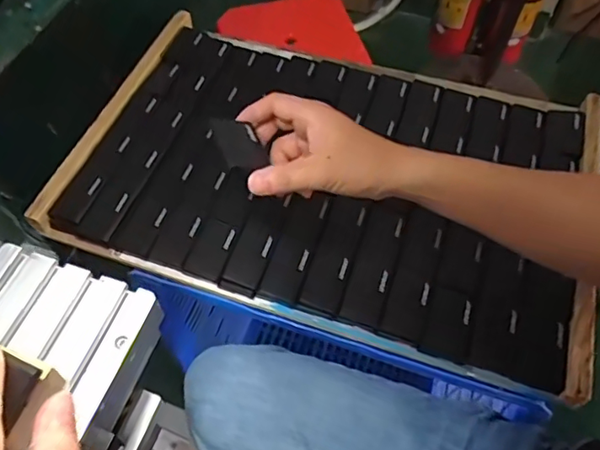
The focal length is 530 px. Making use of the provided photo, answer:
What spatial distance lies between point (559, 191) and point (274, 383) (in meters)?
0.300

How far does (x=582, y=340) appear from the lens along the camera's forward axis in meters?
0.527

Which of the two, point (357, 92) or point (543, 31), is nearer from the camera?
point (357, 92)

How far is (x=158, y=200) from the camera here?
0.618 metres

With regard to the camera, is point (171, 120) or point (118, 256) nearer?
point (118, 256)

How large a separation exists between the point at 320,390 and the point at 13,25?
0.791 metres

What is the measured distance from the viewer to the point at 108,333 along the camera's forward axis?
1.176ft

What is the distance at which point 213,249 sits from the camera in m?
0.586

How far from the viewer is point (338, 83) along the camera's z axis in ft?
2.348

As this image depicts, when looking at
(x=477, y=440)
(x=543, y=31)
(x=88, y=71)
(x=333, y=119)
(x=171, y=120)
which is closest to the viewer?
(x=333, y=119)

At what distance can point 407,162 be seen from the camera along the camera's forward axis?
1.488ft

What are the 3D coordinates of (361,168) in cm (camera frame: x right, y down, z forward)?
(5.0, -4.7, 44.4)

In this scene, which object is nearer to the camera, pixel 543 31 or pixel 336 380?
pixel 336 380

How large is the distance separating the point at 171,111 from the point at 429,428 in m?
0.479

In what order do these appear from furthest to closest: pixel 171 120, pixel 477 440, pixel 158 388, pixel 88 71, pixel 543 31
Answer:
pixel 543 31 → pixel 88 71 → pixel 158 388 → pixel 171 120 → pixel 477 440

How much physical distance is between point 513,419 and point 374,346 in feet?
0.536

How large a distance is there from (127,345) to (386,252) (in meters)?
0.412

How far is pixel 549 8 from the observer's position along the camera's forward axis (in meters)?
1.662

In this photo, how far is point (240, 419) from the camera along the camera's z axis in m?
0.492

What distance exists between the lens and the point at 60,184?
0.604 metres

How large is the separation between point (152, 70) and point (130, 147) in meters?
0.139

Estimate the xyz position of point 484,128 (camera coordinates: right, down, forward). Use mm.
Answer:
(232, -122, 684)

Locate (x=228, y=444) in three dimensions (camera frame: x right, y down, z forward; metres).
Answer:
(-0.066, 0.202, 0.493)
